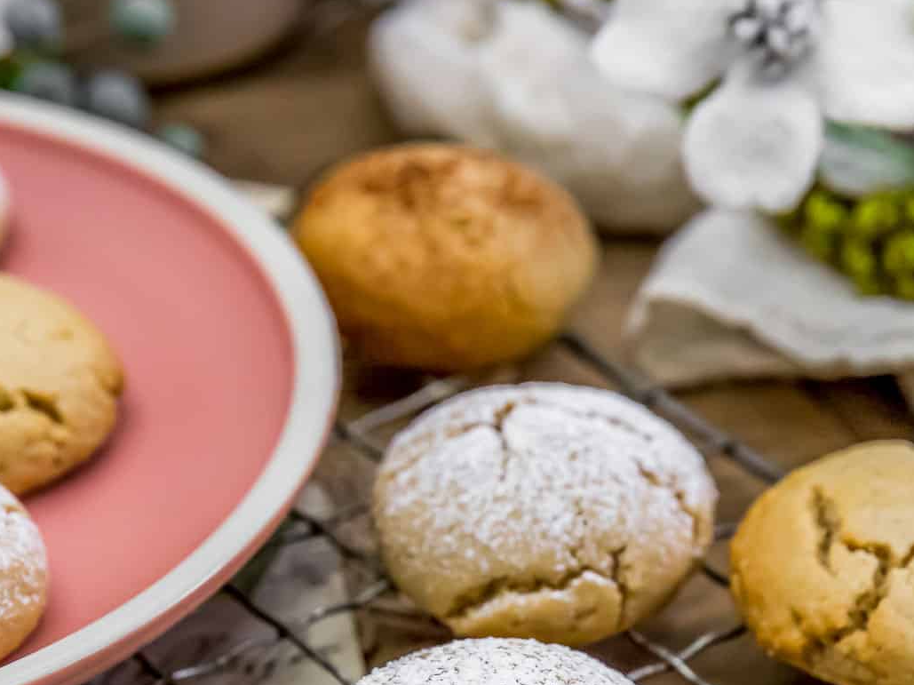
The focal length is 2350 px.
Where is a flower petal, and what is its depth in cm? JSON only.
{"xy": [754, 142], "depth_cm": 38.0}
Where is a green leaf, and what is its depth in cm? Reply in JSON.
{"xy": [876, 161], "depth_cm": 39.0}
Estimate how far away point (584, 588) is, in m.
0.34
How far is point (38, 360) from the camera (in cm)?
35.6
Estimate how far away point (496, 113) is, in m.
0.45
